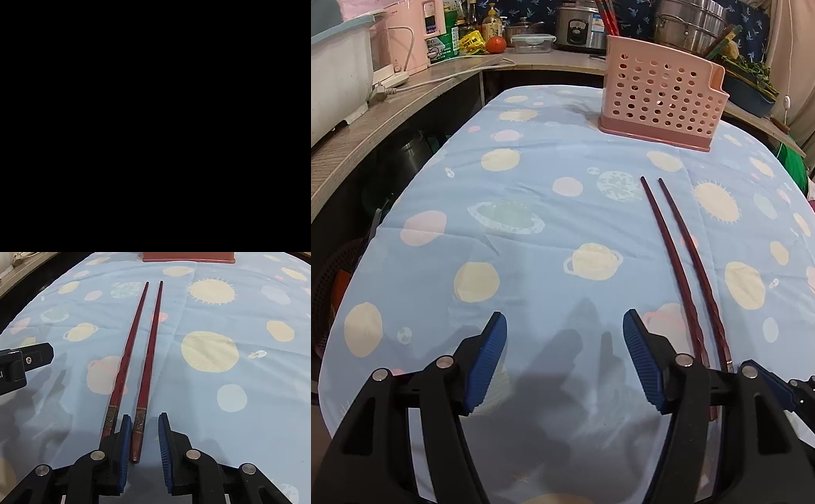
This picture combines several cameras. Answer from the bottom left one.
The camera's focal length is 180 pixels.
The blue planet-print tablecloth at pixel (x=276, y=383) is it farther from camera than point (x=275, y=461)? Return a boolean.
true
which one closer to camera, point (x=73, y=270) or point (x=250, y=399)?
point (x=250, y=399)
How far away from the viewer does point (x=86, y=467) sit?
approx. 6.7 cm
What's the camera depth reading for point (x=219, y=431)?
approx. 12.0 cm
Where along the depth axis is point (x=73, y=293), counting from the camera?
approx. 27.2 cm
